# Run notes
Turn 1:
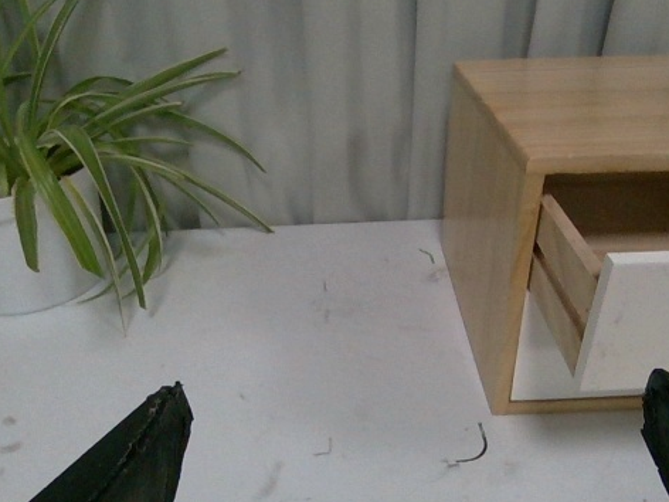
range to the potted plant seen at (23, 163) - 19 inches.
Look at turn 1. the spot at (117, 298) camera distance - 22 inches.
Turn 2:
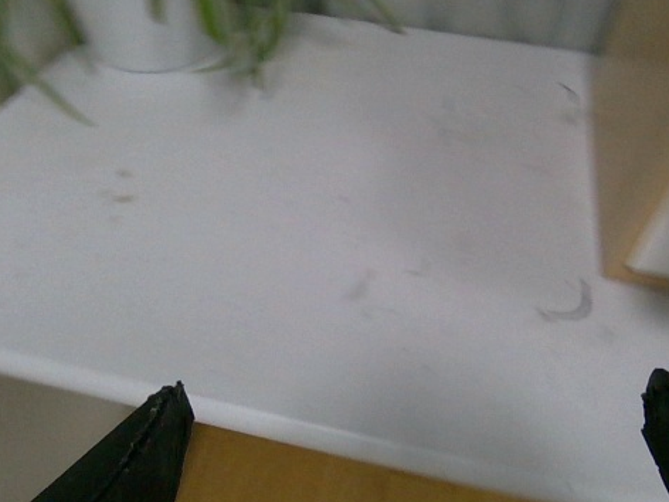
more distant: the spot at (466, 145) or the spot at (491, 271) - The spot at (466, 145).
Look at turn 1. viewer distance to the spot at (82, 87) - 23 inches.
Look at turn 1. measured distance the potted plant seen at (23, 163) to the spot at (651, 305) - 19 inches.
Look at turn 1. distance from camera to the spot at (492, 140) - 15 inches.
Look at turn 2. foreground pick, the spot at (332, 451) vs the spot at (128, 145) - The spot at (332, 451).
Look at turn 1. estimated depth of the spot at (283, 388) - 18 inches.
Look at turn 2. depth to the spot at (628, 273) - 15 inches.
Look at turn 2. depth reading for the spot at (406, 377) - 14 inches.
